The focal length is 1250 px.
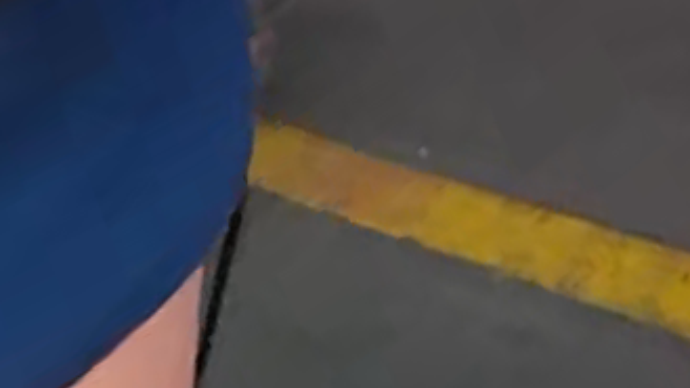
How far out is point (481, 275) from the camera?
1.393 meters

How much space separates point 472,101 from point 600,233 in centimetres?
22.8

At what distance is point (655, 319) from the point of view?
135.2cm

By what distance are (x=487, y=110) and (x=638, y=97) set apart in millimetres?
190

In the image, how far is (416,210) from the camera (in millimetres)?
1409

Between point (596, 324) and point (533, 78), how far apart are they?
0.307 metres

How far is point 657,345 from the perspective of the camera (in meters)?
1.302

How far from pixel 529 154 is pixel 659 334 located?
0.937 feet

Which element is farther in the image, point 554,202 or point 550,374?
point 554,202

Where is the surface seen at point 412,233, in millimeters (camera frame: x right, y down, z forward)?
(76, 45, 1406)

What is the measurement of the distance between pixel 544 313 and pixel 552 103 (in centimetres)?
26.2

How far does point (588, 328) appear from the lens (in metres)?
1.335

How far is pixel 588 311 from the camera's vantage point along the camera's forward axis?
1.353 meters

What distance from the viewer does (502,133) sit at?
4.950 feet

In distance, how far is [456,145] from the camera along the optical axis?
153.6cm

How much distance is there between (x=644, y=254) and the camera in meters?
1.410

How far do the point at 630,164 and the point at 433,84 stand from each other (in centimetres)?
25.8

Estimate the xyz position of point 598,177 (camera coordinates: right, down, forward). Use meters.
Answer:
(0.305, -0.020, 1.507)

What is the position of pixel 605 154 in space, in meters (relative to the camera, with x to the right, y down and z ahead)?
(0.302, -0.046, 1.455)

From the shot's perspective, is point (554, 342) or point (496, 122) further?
point (496, 122)
